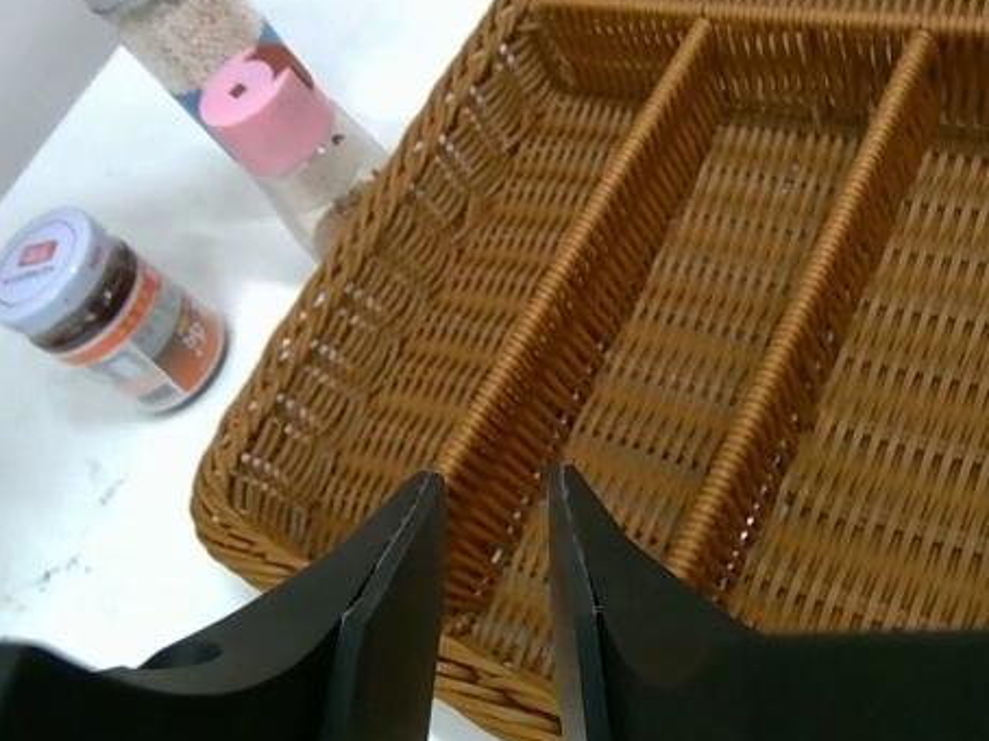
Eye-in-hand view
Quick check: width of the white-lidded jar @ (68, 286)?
56 mm

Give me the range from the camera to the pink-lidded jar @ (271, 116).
348 mm

